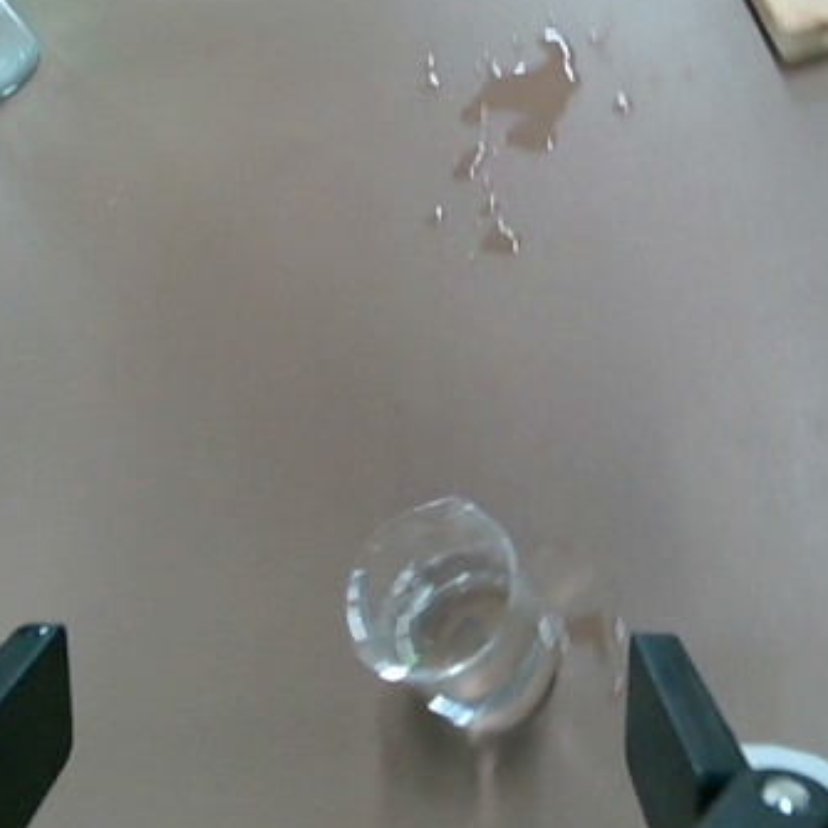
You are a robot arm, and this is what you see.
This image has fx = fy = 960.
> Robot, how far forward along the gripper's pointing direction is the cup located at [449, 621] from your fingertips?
13.5 centimeters.
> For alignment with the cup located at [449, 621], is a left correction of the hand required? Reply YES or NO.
NO.
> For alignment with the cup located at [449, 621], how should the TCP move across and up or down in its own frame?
2.1 centimeters to the right / 5.7 centimeters down.
